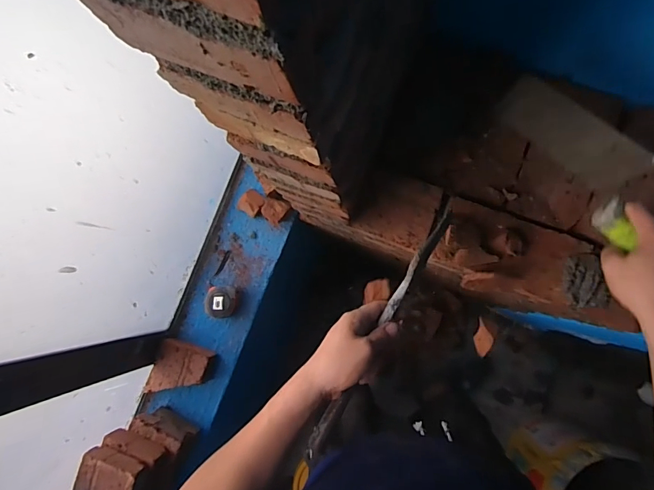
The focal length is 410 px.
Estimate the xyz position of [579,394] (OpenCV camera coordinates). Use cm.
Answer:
(87.7, 51.8, 142.6)

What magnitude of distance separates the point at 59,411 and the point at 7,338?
0.642 feet

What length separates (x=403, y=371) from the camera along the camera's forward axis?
1350mm

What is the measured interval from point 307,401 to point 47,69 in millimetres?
426

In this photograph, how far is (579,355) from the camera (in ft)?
4.71

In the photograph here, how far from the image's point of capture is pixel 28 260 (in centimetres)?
45.7

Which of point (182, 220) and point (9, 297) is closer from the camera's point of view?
point (9, 297)

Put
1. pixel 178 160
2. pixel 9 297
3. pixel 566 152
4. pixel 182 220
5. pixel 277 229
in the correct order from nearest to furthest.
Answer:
1. pixel 9 297
2. pixel 566 152
3. pixel 178 160
4. pixel 182 220
5. pixel 277 229

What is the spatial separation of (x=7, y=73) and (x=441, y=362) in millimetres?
1325

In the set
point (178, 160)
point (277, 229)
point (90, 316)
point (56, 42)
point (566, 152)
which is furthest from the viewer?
point (277, 229)

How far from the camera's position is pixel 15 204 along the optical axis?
0.41m

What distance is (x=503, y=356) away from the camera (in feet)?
4.37

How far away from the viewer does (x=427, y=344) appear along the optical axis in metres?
1.38

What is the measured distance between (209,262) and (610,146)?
0.71 metres

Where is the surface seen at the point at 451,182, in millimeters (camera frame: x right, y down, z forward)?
(202, -101, 669)

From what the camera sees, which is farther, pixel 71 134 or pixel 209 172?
pixel 209 172

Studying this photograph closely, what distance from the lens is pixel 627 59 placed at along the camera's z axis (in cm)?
58.4

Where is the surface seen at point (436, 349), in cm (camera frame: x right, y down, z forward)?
(36.8, 35.2, 137.8)

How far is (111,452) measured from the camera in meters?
0.69

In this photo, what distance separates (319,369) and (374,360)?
916mm

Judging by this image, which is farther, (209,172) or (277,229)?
(277,229)

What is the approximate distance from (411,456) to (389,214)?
13.40 inches

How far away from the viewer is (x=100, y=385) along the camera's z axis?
2.282ft
